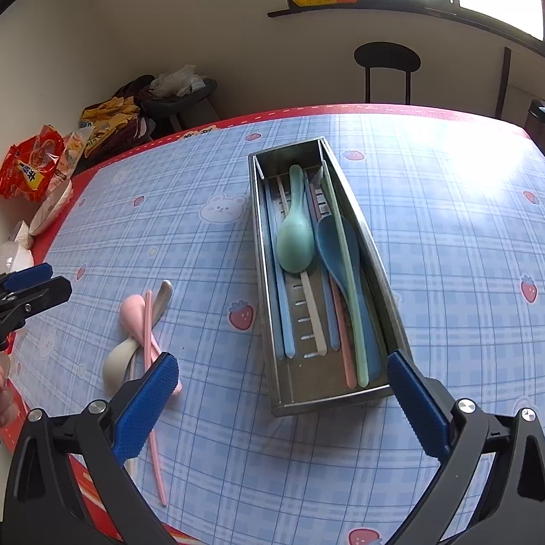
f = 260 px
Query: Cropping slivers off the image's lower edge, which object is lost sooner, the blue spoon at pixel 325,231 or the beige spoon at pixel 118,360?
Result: the beige spoon
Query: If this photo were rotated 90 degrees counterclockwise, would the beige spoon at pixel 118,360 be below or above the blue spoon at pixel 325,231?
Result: below
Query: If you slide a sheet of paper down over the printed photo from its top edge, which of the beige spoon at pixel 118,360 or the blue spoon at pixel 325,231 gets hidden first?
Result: the blue spoon
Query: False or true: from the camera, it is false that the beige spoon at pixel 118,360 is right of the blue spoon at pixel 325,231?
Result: true
